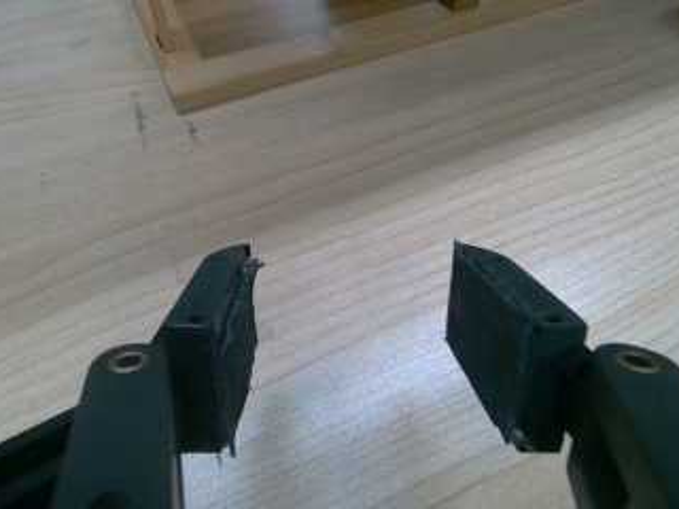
Q: Compare the depth of pixel x=5, y=34 and pixel x=361, y=272. Which is farther?
A: Pixel x=5, y=34
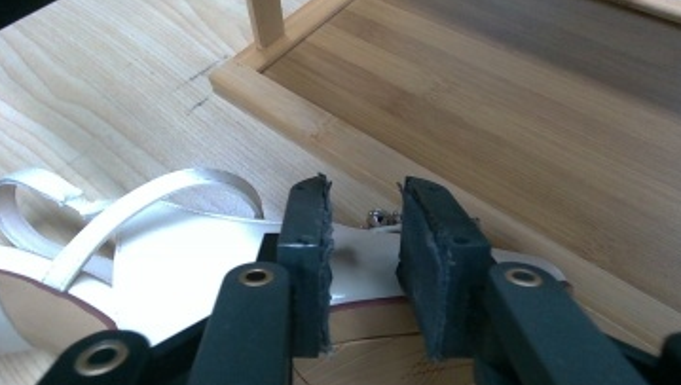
Q: Compare the depth of pixel x=124, y=226 and pixel x=397, y=135. Which is farther?
A: Pixel x=397, y=135
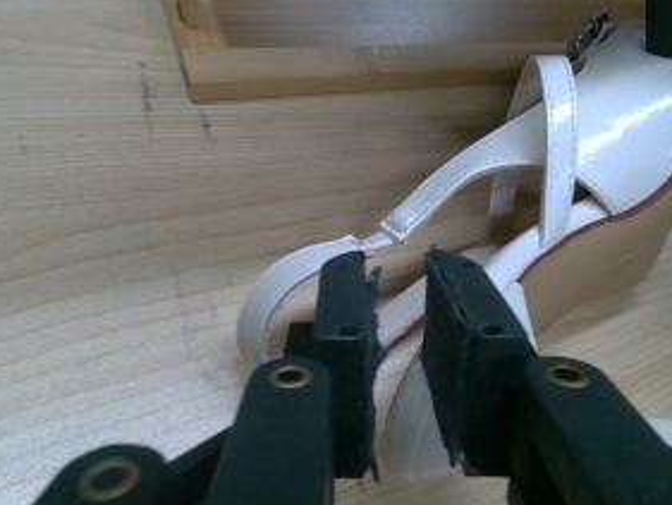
Q: Compare the depth of pixel x=400, y=329 and pixel x=276, y=34. Which is farther?
A: Pixel x=276, y=34
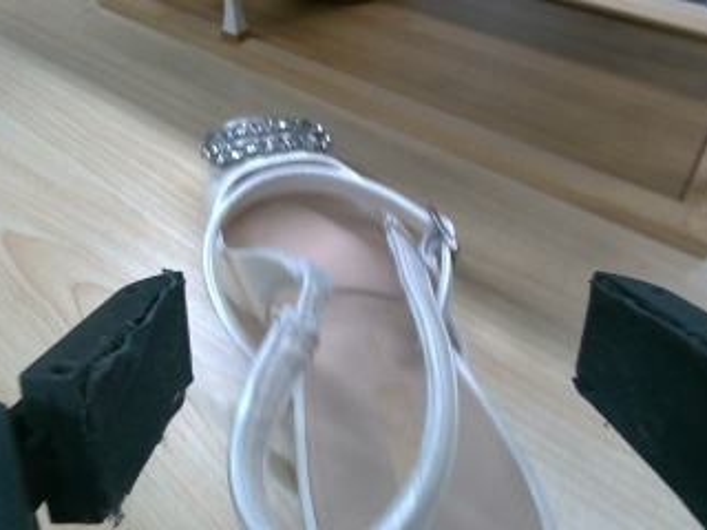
Q: Compare the depth of pixel x=670, y=252 and pixel x=182, y=25. Which is farther?
A: Pixel x=182, y=25
